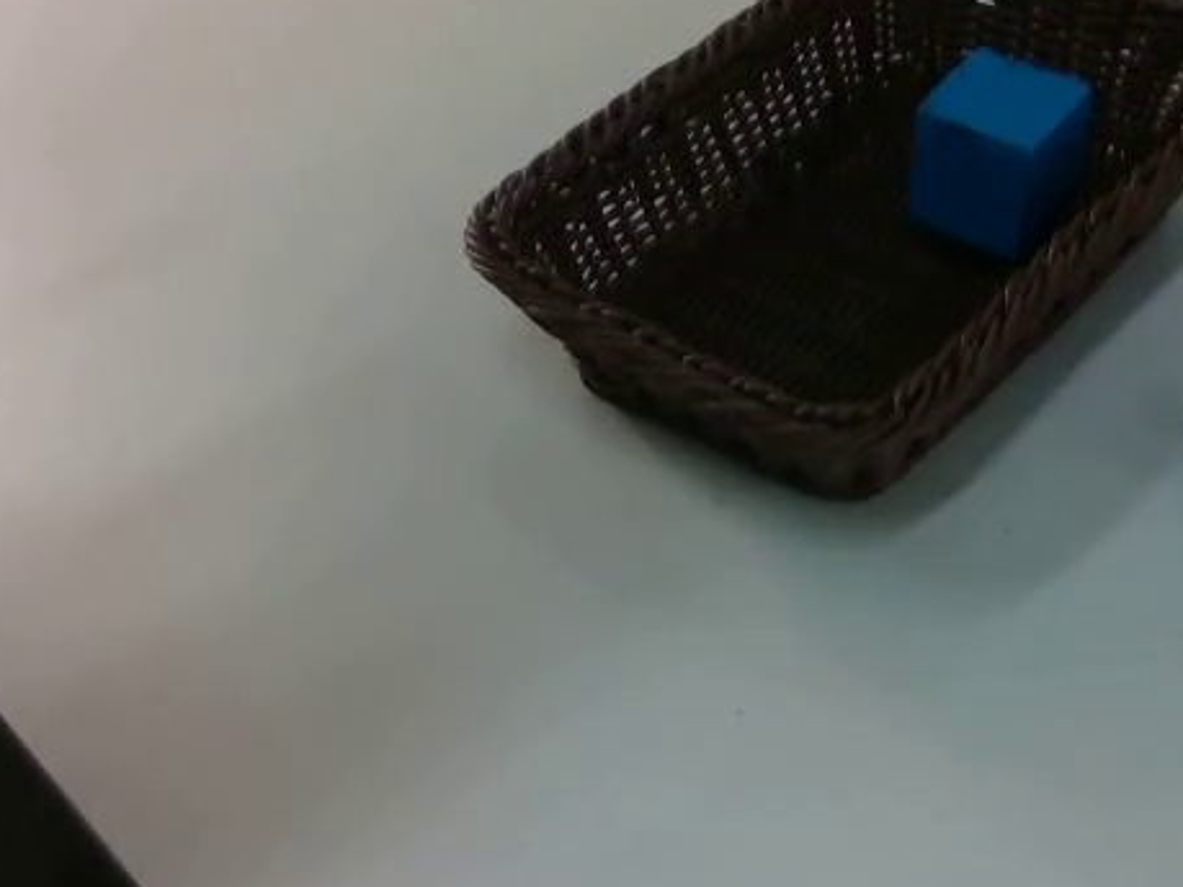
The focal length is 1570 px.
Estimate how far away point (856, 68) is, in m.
0.687
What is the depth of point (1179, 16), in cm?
63.5
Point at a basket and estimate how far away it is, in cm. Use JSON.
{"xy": [712, 241], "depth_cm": 64.3}
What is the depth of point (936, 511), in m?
0.551
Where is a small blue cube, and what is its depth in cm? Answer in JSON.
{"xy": [1006, 130], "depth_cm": 58.9}
